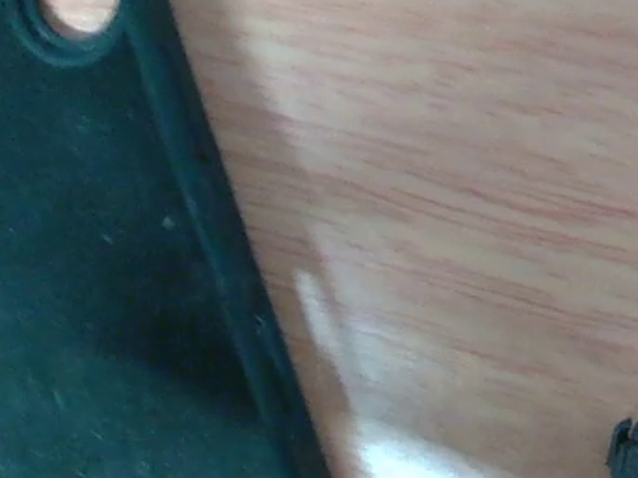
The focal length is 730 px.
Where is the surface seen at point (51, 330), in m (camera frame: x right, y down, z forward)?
(-0.046, 0.015, 0.123)

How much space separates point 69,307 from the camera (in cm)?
12.0

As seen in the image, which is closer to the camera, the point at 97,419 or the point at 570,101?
the point at 570,101

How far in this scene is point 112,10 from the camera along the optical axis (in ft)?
0.36

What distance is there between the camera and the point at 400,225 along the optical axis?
10.4 centimetres

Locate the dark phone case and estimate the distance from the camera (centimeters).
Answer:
[54, 296], 12.1 centimeters

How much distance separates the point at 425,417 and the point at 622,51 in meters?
0.06

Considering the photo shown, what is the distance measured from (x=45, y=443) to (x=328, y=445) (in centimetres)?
5.2

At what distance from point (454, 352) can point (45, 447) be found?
74 millimetres

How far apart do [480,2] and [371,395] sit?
5.8 centimetres

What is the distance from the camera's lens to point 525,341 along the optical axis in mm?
102

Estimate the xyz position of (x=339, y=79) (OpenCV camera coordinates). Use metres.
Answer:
(0.003, -0.022, 0.102)

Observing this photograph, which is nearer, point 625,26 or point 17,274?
point 625,26

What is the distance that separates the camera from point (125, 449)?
123mm

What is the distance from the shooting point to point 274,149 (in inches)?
4.22

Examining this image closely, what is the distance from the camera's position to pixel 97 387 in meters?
0.12

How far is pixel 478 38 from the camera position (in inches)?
3.75
